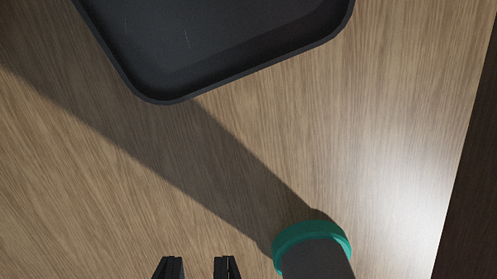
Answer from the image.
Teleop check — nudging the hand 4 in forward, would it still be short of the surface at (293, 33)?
Yes.

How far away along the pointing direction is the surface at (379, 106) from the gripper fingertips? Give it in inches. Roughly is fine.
9 in.

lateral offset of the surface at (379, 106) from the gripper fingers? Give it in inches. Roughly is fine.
Right by 6 in.

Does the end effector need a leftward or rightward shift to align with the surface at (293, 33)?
Right.

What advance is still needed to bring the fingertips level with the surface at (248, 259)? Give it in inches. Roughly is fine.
8 in.

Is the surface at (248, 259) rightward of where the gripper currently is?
Yes.

